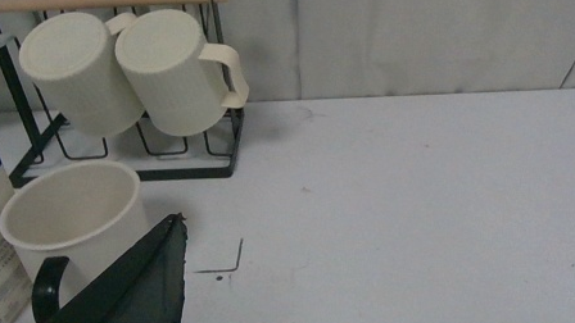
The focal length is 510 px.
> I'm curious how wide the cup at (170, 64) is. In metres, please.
0.083m
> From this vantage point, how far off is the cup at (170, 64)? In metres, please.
0.416m
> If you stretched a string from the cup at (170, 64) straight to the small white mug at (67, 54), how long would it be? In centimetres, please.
8.8cm
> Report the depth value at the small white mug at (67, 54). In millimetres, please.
421mm
